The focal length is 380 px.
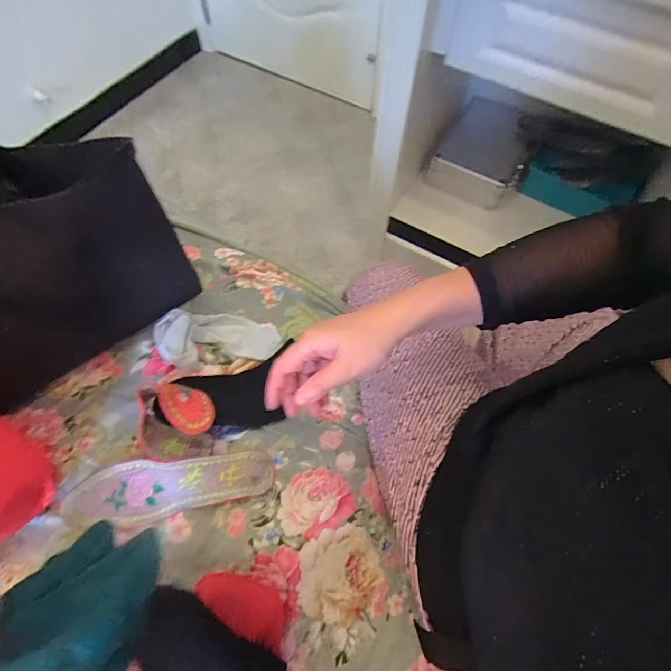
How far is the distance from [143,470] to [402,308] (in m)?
0.356

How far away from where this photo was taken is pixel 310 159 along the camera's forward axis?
4.576 feet

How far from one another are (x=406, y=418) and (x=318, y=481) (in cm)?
13.9

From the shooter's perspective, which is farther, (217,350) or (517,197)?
(517,197)

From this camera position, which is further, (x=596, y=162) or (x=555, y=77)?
(x=596, y=162)

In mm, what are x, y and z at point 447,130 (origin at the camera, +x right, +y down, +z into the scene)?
(336, -614, 1150)

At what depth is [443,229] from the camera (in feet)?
3.785

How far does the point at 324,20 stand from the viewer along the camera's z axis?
56.71 inches

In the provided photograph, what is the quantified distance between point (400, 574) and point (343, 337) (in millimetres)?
323

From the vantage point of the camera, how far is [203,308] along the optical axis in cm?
57.2

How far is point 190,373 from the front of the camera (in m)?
0.529

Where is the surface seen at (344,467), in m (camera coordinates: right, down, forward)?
(0.012, 0.173, 0.503)

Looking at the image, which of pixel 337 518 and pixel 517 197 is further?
pixel 517 197

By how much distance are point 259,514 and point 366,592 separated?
150 millimetres

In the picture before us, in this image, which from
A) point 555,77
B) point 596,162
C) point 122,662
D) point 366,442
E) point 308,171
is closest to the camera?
point 122,662

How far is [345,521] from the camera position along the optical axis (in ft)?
1.541

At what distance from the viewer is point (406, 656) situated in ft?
1.356

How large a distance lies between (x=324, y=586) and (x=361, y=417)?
0.685 ft

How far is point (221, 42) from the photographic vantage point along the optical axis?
1941 millimetres

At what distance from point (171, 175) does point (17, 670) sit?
4.896 ft

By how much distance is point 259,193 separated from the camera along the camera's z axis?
52.25 inches

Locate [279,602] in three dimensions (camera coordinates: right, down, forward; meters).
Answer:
(-0.060, 0.287, 0.414)

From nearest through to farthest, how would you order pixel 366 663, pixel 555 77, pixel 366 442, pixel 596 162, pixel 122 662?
pixel 122 662
pixel 366 663
pixel 366 442
pixel 555 77
pixel 596 162
